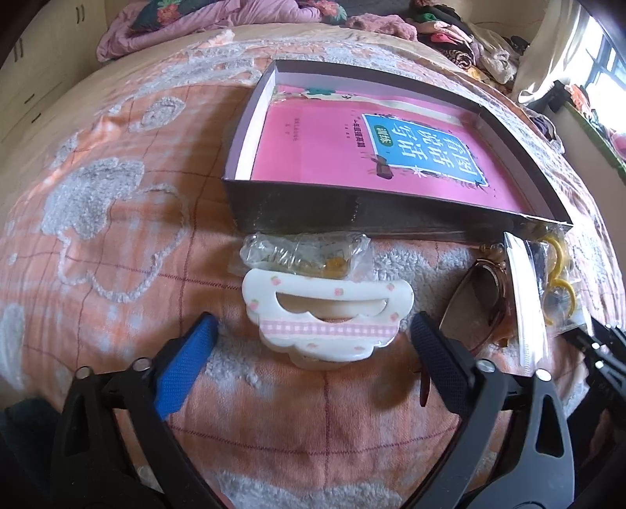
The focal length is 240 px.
How far off is the surface at column 482, row 269 from whoever took this picture?

0.134 m.

Depth-wise, the pink book at column 351, row 156 or the surface at column 266, row 342: which comes first?

The surface at column 266, row 342.

I'm trying to tell which is farther from the camera, the dark shallow box at column 376, row 219 or the surface at column 340, row 403.

The dark shallow box at column 376, row 219.

Which would the camera see as farther away: the surface at column 348, row 446 or the surface at column 474, row 150?

The surface at column 474, row 150.

